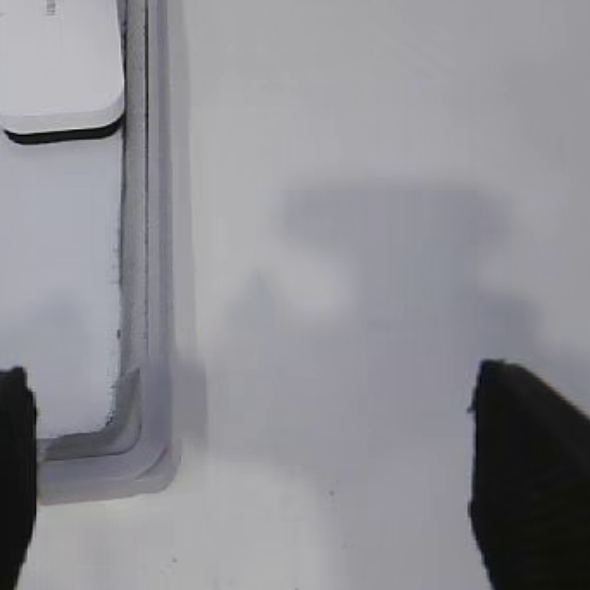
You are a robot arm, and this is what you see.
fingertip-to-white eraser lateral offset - Left 0.09 meters
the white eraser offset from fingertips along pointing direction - 0.33 meters
